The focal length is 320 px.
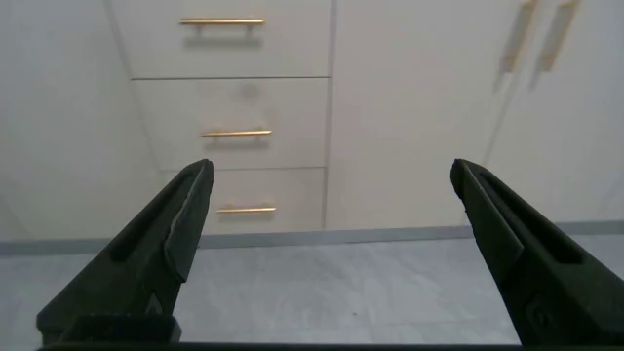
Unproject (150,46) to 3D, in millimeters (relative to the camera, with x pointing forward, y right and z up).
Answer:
(631, -318, 256)

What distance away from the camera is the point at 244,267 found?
0.922m

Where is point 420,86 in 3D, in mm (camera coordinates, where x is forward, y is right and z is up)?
(750, 263, 209)

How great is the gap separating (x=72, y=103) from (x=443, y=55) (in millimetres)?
828

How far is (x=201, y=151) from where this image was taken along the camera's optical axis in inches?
31.03

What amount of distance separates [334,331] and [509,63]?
2.498 ft

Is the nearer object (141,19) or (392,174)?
(141,19)

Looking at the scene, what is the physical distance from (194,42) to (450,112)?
613 mm

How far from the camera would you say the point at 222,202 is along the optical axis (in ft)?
2.958

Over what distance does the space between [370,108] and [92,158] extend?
692 millimetres

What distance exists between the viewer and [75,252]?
96.7cm

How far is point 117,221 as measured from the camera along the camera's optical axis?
91.3cm

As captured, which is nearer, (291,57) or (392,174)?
(291,57)

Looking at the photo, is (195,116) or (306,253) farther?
(306,253)

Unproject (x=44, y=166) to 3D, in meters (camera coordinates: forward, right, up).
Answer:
(0.780, -0.658, 0.019)

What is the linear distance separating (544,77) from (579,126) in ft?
0.721

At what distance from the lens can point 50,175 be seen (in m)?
0.799

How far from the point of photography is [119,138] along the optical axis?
2.459 feet

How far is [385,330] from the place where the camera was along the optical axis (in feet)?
2.676

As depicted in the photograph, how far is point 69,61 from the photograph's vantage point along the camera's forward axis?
2.084ft
